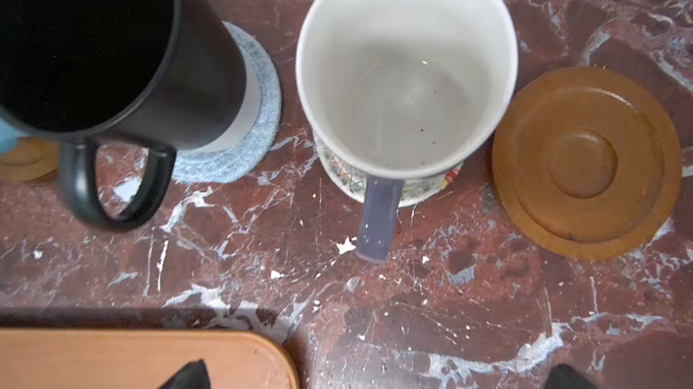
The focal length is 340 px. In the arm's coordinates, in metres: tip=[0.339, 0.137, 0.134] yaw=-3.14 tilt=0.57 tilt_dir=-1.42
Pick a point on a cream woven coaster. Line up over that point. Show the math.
Cream woven coaster: at (345, 178)
Going straight down, the gripper lands at: (388, 287)
Error right in the picture ≈ -0.026 m
Error up in the picture ≈ 0.065 m
Picture right, in the arm's axes = (cos(yaw), sin(yaw)) = (cos(-3.14), sin(-3.14)) = (-1.000, -0.002)
Picture up, in the arm's axes = (-sin(yaw), cos(yaw)) = (0.002, -1.000)
Move = error right × picture right + error up × picture up = -0.026 × (-1.000, -0.002) + 0.065 × (0.002, -1.000) = (0.026, -0.065) m
New position = tip + move = (0.339, 0.137) + (0.026, -0.065) = (0.365, 0.072) m
Length of the move = √(0.026² + (-0.065)²) = 0.070 m
Lined up to begin with (within 0.02 m)? 0.070 ≥ 0.02, so no
